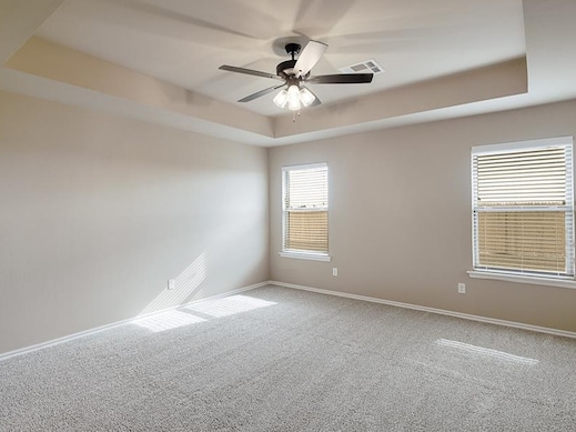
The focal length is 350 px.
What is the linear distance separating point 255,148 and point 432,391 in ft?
14.5

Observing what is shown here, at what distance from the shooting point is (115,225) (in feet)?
13.1

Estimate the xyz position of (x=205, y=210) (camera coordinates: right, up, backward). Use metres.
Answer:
(-1.20, 0.08, -5.10)

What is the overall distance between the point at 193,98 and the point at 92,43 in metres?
1.32

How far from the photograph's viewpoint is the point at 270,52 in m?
3.19

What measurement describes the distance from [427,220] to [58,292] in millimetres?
4349

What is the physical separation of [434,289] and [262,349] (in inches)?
97.4

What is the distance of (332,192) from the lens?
18.0 feet

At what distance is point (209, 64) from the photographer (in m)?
3.42

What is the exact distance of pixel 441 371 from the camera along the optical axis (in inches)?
116

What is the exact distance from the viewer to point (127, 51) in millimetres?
3098

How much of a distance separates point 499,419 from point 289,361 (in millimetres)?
1540

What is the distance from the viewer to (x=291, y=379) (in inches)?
109

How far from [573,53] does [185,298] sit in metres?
4.66

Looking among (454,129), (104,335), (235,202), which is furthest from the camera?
(235,202)

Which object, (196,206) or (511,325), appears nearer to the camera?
(511,325)

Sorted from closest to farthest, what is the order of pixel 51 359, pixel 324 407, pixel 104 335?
1. pixel 324 407
2. pixel 51 359
3. pixel 104 335

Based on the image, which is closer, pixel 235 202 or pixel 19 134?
pixel 19 134

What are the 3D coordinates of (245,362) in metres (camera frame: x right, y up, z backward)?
(-0.37, -1.27, -3.06)

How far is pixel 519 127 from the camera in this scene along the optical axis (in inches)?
159

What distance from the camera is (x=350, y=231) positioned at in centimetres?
532

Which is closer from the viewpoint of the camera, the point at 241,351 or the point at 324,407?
the point at 324,407

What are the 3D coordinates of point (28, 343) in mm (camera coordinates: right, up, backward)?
(-2470, -1213, -3233)
